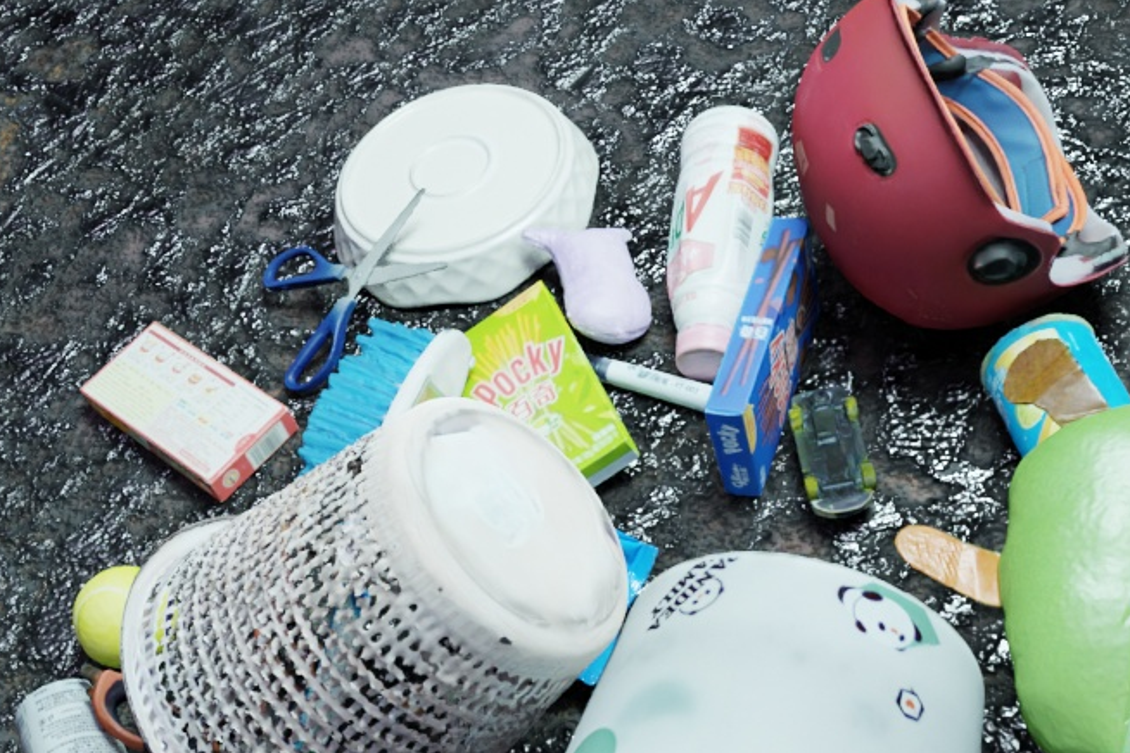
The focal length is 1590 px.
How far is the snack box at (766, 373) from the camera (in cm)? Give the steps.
Edge pixels: (803, 218), (724, 488)
Real size across the view ≈ 17.4 cm
Size in pixels = sqrt((803 - 724)^2 + (488 - 218)^2) = 281 px
Depth = focal length * real size / size in pixels = 1590 * 17.4 / 281 = 98.5 cm
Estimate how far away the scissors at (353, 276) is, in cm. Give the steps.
Edge pixels: (424, 188), (291, 393)
Real size across the view ≈ 17.2 cm
Size in pixels = sqrt((424 - 291)^2 + (393 - 188)^2) = 244 px
Depth = focal length * real size / size in pixels = 1590 * 17.2 / 244 = 112.1 cm
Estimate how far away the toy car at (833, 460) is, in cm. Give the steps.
Edge pixels: (818, 388), (849, 517)
Real size across the view ≈ 8.0 cm
Size in pixels = sqrt((849 - 818)^2 + (517 - 388)^2) = 133 px
Depth = focal length * real size / size in pixels = 1590 * 8.0 / 133 = 95.6 cm
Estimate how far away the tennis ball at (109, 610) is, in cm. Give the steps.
Edge pixels: (122, 565), (102, 667)
Real size across the view ≈ 6.6 cm
Size in pixels = sqrt((122 - 102)^2 + (667 - 565)^2) = 104 px
Depth = focal length * real size / size in pixels = 1590 * 6.6 / 104 = 100.9 cm
